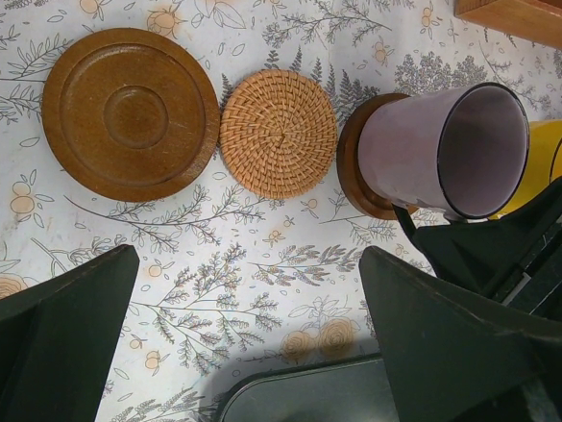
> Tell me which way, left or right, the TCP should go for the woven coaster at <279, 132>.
right
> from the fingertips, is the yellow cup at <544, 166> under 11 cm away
no
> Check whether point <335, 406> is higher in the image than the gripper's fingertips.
no
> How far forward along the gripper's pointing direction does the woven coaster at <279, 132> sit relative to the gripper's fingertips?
14.2 cm
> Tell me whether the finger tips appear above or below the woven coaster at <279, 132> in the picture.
below
